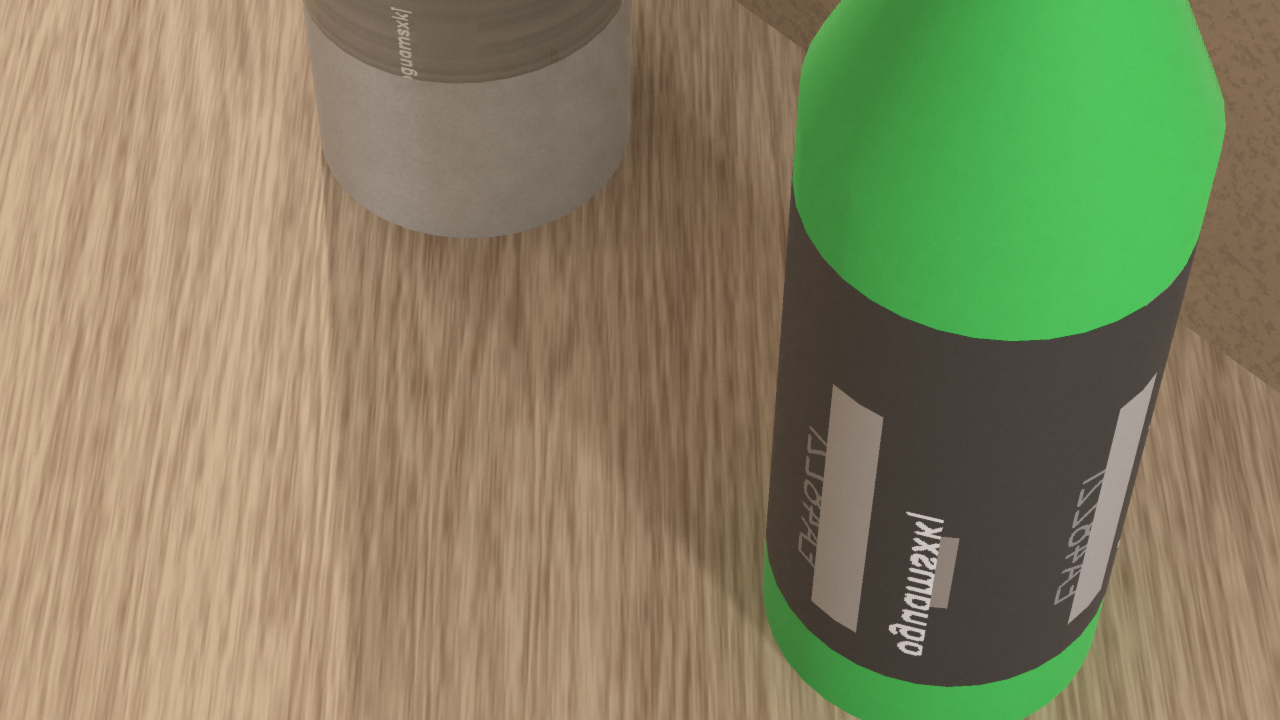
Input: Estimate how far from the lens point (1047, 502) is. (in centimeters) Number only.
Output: 35.0
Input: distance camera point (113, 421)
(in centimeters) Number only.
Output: 43.6
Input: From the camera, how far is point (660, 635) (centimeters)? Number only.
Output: 40.8
